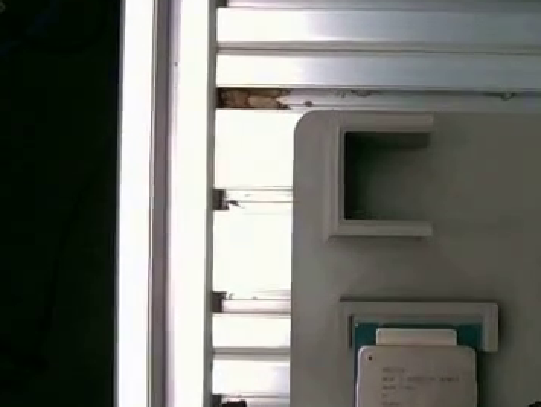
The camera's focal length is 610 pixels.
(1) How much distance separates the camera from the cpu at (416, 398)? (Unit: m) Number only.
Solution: 0.206
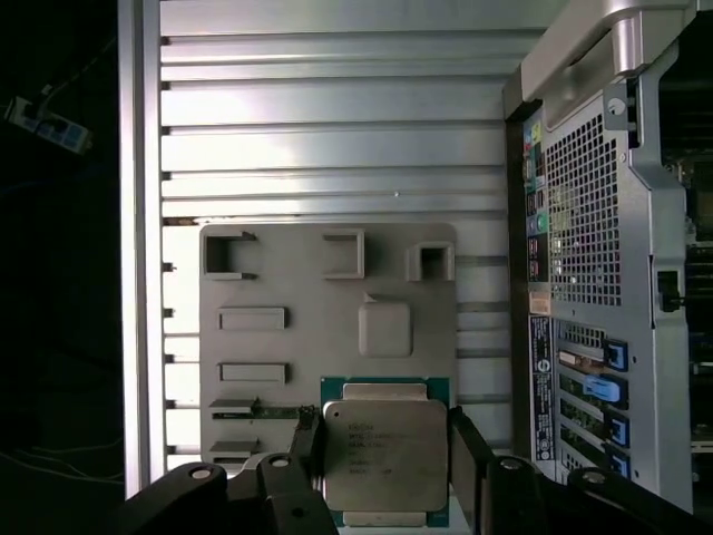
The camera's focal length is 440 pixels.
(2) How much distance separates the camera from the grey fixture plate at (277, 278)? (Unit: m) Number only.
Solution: 0.375
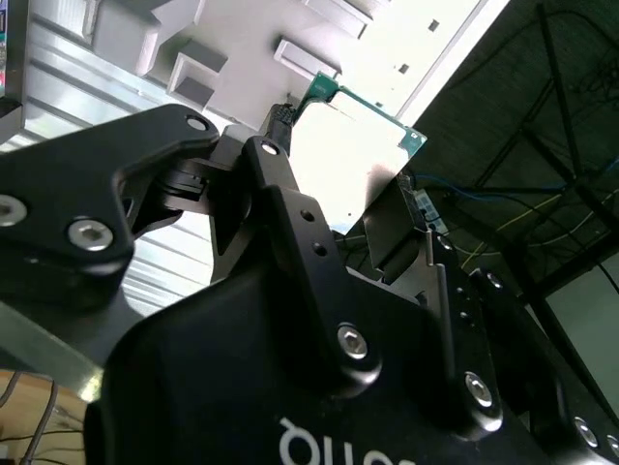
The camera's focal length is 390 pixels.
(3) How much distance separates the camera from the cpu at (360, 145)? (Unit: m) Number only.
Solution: 0.142
